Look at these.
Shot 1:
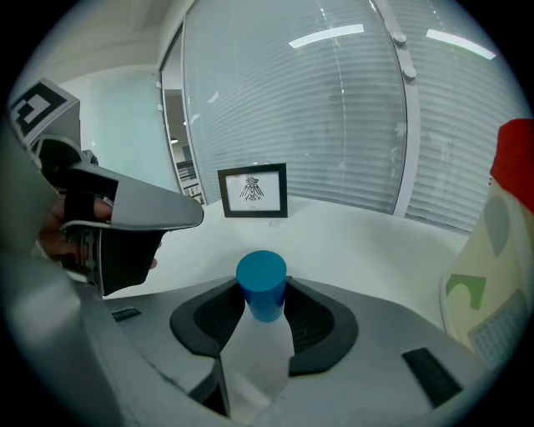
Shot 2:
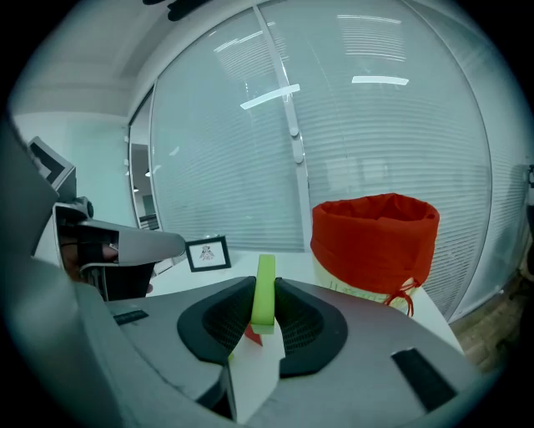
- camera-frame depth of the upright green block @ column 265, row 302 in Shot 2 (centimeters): 9
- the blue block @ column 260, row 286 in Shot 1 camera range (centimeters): 8
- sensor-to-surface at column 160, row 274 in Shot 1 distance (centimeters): 16
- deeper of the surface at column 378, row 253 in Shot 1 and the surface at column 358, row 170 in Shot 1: surface at column 358, row 170 in Shot 1
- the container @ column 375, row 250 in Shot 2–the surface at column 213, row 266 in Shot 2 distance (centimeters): 43
